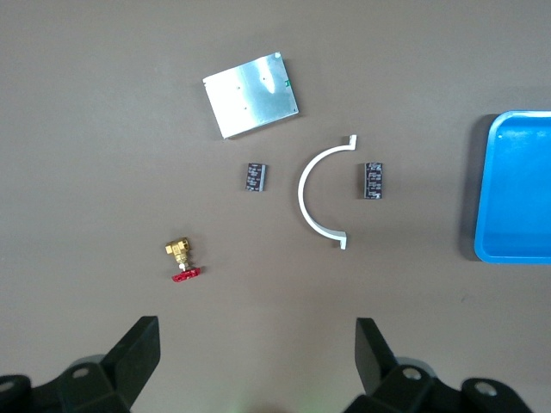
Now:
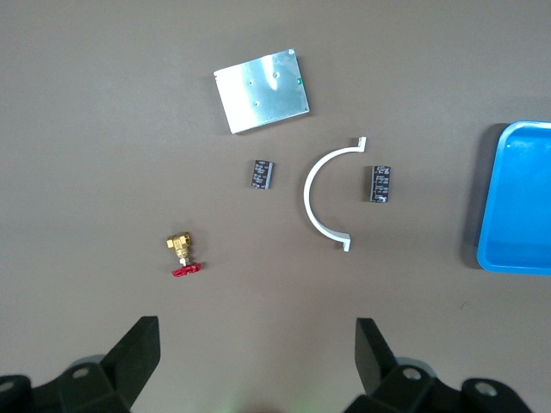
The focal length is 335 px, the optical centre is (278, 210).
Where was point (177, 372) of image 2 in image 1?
[182, 376]
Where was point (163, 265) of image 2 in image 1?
[163, 271]
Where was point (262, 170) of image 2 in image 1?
[255, 173]
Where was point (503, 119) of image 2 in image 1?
[492, 110]
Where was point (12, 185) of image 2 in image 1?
[13, 199]
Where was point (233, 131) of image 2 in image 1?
[225, 136]
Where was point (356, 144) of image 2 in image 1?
[347, 143]
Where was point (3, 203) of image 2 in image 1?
[6, 217]
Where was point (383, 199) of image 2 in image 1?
[377, 195]
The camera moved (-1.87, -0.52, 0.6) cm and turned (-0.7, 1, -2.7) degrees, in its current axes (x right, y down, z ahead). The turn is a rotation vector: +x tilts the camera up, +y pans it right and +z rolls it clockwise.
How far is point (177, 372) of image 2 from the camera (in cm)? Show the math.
Match in image 1: (182, 376)
Lens distortion: small
With the camera's turn undone = (182, 376) rotated by (0.7, -1, 2.7) degrees = (169, 367)
Shift in x = 169 − 177 = -8 px, too small to triangulate
Depth ≈ 67.0 cm
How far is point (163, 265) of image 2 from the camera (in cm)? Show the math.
Match in image 1: (163, 271)
Lens distortion: small
With the camera's turn undone = (163, 271) rotated by (0.7, -1, 2.7) degrees = (154, 262)
Shift in x = 154 − 163 = -9 px, too small to triangulate
Depth ≈ 62.4 cm
